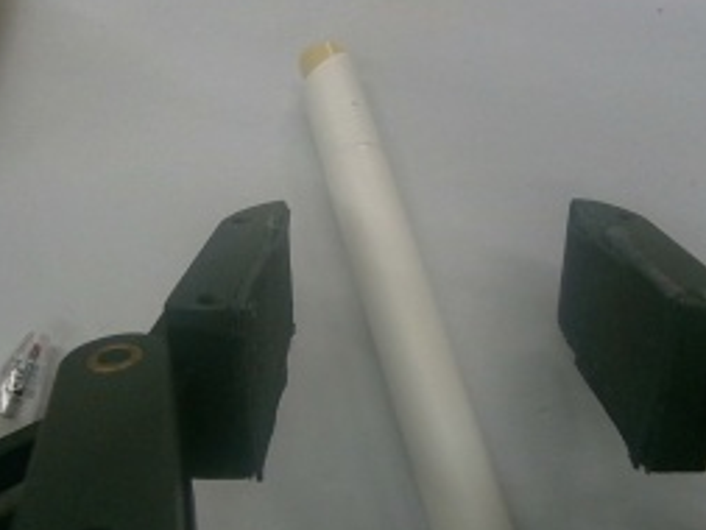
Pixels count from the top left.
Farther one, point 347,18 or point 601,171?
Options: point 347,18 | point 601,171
point 347,18
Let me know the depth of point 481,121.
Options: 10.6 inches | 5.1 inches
5.1 inches
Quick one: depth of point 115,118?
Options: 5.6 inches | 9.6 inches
5.6 inches
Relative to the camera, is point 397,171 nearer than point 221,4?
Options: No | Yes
Yes
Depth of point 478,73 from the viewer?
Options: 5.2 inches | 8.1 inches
5.2 inches
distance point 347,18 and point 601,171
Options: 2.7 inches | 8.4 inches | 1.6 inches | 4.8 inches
2.7 inches
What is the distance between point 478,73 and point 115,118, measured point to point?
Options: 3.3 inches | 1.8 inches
3.3 inches
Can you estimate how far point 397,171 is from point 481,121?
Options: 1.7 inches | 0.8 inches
0.8 inches
